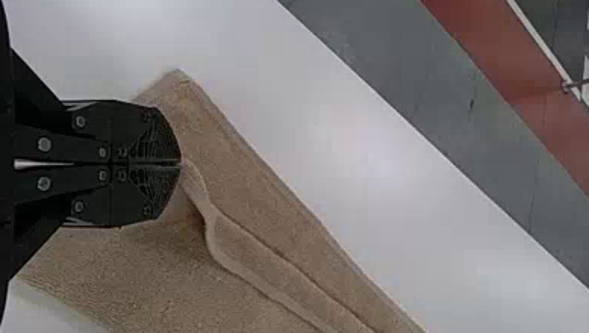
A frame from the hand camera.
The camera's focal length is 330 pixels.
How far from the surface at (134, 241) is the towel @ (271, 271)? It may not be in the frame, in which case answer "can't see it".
122 millimetres.
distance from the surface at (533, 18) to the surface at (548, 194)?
1462 millimetres.
